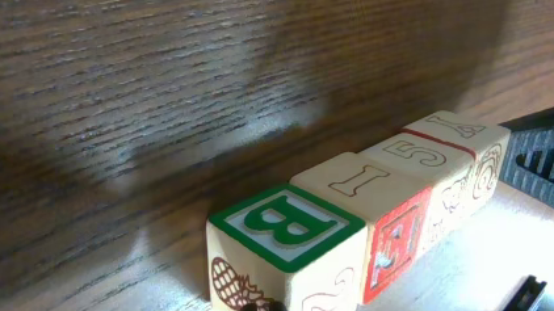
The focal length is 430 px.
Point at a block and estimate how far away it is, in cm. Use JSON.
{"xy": [286, 240], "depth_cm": 10.1}
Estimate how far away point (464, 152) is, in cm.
14.3
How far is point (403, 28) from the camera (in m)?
0.140
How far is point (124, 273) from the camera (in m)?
0.097
